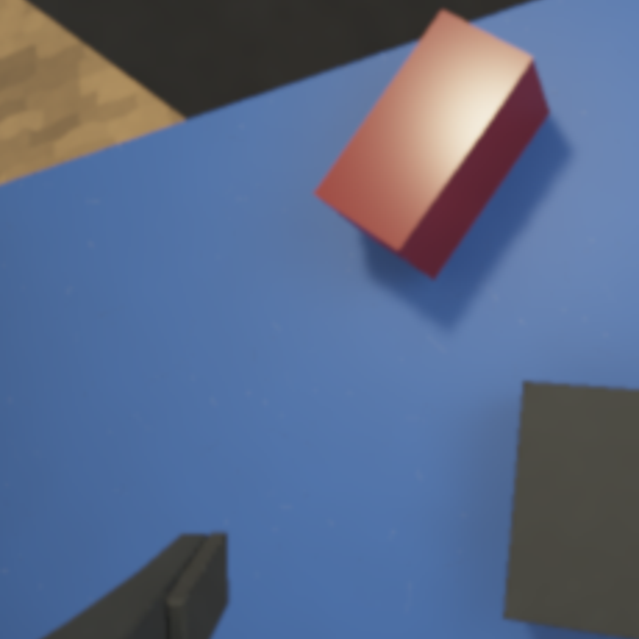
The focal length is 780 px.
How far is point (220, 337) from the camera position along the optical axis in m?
0.506

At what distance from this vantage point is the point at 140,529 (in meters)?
0.503

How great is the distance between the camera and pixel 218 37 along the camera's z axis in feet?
2.829

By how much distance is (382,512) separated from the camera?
0.441 meters

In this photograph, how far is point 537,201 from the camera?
43.6 centimetres

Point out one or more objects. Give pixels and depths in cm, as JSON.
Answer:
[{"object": "box", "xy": [615, 512], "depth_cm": 34.2}, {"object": "block", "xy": [437, 143], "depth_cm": 39.8}]
